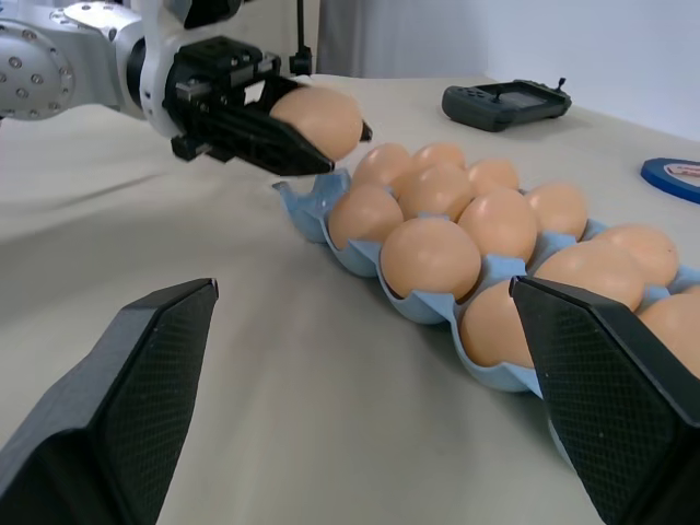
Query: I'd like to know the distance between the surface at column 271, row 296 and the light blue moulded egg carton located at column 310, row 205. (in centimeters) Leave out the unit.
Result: 6.1
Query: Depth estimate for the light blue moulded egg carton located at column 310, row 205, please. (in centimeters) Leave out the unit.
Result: 25.6
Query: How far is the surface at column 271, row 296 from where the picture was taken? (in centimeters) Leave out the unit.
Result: 23.3
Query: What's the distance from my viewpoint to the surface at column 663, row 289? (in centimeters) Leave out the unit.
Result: 19.5
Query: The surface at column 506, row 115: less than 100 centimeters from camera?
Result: Yes
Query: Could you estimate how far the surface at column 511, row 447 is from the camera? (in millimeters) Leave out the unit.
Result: 162
